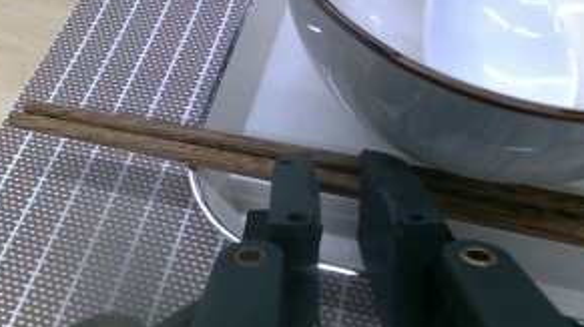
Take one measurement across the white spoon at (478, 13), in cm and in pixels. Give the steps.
Actual span ≈ 3.8 cm
Endpoints: (424, 13), (554, 13)
Apparent span = 554 - 424 = 130 px
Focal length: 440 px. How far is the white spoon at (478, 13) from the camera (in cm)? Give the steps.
Depth = focal length × actual span / apparent span = 440 × 3.8 / 130 = 12.9 cm
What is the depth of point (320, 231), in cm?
7.5
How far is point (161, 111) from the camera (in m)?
0.15
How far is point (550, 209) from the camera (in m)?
0.11
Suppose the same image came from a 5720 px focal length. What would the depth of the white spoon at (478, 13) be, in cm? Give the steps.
Depth = focal length × actual span / apparent span = 5720 × 3.8 / 130 = 167.2 cm
